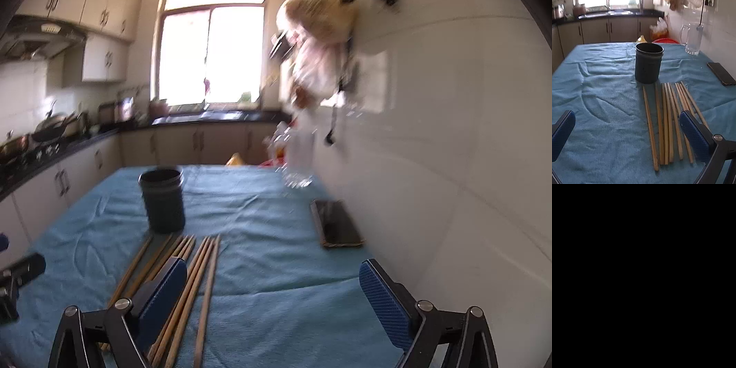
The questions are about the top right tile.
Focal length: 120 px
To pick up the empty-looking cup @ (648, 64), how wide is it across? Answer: About 7.1 cm
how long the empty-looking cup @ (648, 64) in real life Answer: About 12.5 cm
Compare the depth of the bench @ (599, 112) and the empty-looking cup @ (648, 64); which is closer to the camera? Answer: The bench
